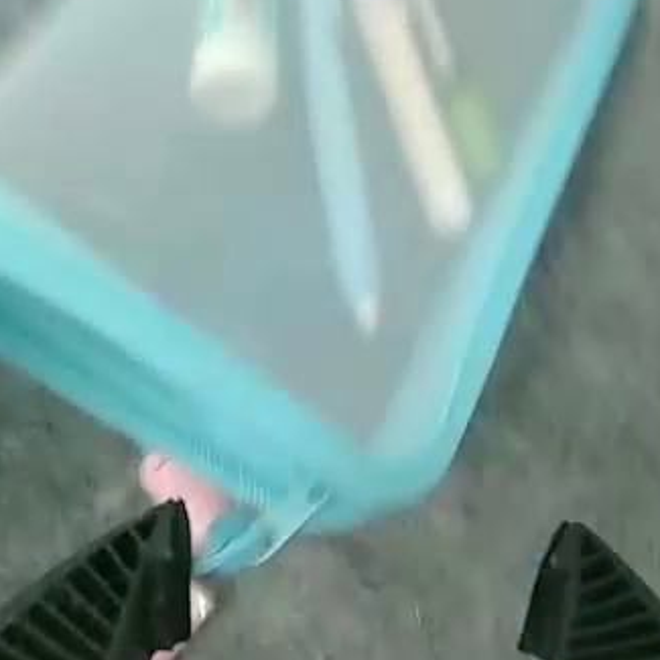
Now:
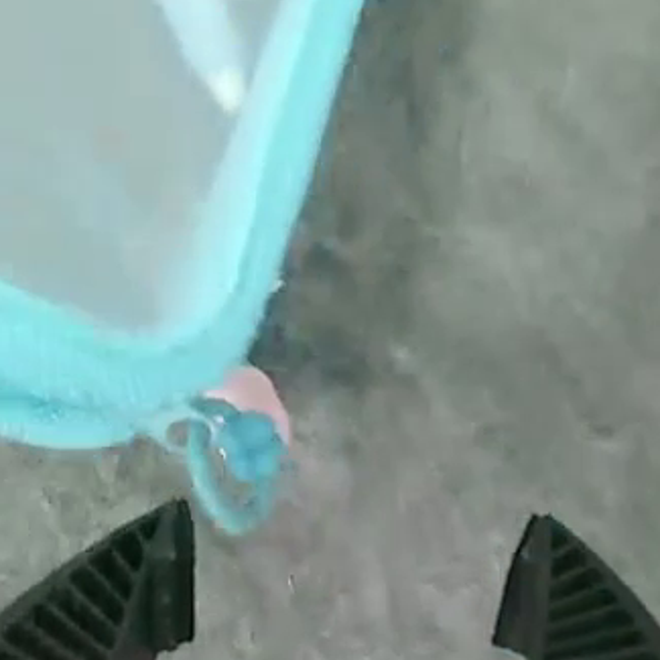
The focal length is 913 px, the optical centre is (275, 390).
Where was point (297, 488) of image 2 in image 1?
[427, 538]
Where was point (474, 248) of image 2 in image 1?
[577, 356]
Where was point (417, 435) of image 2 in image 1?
[525, 502]
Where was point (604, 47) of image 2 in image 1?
out of view
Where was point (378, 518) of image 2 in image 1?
[491, 567]
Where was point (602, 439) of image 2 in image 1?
out of view
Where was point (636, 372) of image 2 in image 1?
out of view
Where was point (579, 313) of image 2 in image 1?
out of view
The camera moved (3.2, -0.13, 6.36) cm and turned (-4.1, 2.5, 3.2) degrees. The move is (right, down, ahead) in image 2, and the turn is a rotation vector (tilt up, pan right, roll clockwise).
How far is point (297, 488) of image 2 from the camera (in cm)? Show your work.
Match in image 1: (427, 538)
Lens distortion: small
Corrected for the turn = (427, 538) rotated by (4.1, -2.5, -3.2) degrees = (391, 463)
Shift in x = 391 - 297 = 94 px
Pixels from centre = 391 - 275 = 116 px
Depth = (focal length * move right - pixels from centre * move ahead) / shift = (913 * 3.2 - 116 * 6.36) / 94 = (2921.6 - 737.76) / 94 = 2183.84 / 94 = 23.2 cm
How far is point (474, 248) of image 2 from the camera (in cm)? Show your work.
Match in image 1: (577, 356)
Lens distortion: small
Corrected for the turn = (577, 356) rotated by (4.1, -2.5, -3.2) degrees = (531, 276)
Shift in x = 531 - 474 = 57 px
Pixels from centre = 531 - 275 = 256 px
Depth = (focal length * move right - pixels from centre * move ahead) / shift = (913 * 3.2 - 256 * 6.36) / 57 = (2921.6 - 1628.16) / 57 = 1293.44 / 57 = 22.7 cm
